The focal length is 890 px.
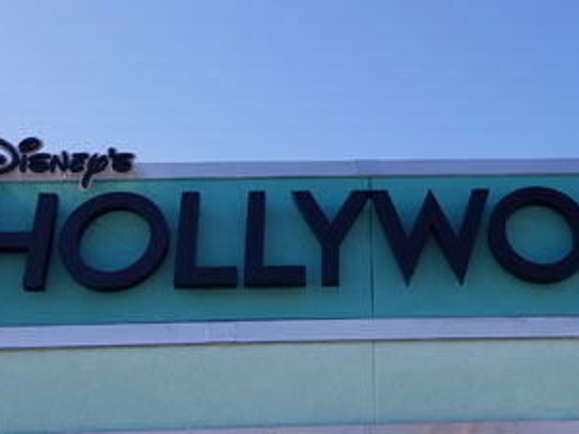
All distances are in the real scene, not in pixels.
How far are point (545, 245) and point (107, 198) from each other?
649 centimetres

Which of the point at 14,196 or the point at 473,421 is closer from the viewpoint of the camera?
the point at 473,421

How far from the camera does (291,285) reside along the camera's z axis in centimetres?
1260

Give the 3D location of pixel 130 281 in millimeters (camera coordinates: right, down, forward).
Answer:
(-2184, 896, 12741)

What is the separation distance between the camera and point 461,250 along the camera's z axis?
12548 mm

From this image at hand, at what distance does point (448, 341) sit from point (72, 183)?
608 centimetres

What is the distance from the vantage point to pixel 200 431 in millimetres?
11741

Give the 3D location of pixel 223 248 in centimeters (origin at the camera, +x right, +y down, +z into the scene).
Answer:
(-94, 46, 1311)

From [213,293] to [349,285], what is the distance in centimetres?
191

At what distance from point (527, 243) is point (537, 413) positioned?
257 centimetres

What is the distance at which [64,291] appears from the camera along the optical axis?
42.4 ft

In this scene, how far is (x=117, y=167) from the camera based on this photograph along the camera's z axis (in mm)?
13645

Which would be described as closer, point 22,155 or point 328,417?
point 328,417

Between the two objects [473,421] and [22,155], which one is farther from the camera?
[22,155]

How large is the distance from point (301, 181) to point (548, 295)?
4034mm

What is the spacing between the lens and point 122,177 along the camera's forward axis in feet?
44.8

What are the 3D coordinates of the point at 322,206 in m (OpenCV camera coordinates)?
(0.50, -0.16, 13.28)

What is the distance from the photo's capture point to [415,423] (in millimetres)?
11586

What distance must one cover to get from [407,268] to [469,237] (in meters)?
1.04

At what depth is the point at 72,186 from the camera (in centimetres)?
1373

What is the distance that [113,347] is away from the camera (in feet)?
40.6
